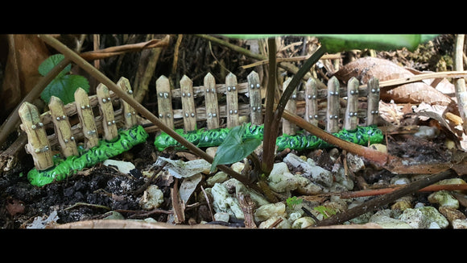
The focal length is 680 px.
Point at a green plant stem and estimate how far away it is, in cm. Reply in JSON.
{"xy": [135, 104], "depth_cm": 54.5}
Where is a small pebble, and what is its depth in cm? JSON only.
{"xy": [423, 217], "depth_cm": 53.8}
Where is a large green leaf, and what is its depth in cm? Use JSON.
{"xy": [361, 40], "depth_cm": 39.1}
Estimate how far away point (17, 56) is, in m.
0.689
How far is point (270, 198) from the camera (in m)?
0.568
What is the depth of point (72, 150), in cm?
65.7
